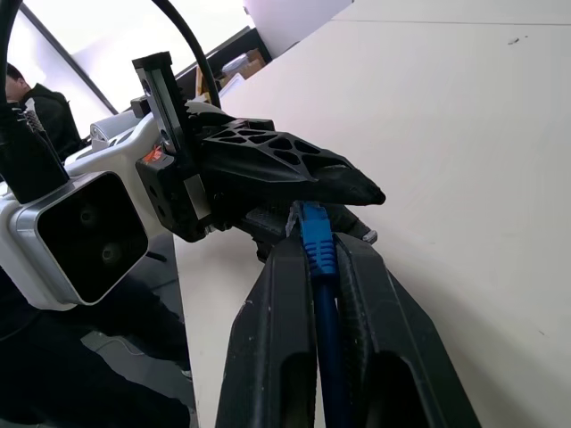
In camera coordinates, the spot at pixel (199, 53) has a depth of 7.9 inches.
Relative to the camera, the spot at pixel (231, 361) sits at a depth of 2.4 inches.
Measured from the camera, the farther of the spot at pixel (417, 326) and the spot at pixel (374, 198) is the spot at pixel (374, 198).
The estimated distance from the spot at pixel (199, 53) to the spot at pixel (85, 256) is 5.1 inches.
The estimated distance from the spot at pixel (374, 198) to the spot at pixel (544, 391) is 4.1 inches.
